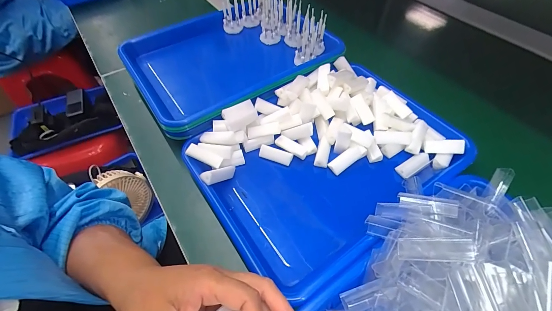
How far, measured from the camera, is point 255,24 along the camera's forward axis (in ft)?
1.777

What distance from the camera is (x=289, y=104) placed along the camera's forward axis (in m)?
0.396

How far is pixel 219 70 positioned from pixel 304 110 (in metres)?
0.259

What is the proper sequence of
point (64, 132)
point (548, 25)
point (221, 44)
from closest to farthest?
point (221, 44) → point (64, 132) → point (548, 25)

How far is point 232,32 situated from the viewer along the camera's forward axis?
0.523 meters

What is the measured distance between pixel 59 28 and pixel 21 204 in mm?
939

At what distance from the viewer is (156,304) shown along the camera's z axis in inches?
7.53

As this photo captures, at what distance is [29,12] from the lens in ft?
2.781

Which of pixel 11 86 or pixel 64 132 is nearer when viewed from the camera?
pixel 64 132

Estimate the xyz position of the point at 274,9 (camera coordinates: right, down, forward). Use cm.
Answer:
(-0.2, -26.9, 48.9)

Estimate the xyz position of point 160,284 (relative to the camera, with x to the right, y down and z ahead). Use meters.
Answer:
(-0.090, 0.100, 0.205)

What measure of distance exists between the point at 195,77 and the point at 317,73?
10.57 inches

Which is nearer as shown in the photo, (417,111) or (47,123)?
(417,111)

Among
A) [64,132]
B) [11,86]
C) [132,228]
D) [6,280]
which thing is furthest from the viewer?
[11,86]

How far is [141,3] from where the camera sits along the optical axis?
67.3cm

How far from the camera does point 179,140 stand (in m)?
0.369

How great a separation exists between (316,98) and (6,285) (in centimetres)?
36.8

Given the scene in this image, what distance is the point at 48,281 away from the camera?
212mm

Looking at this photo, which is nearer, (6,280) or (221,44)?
(6,280)

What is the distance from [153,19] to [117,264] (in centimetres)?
66.3

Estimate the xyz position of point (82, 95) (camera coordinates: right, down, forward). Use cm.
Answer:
(-63.3, -19.5, 86.2)

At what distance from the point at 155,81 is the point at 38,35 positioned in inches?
28.53

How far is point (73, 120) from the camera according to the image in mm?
829
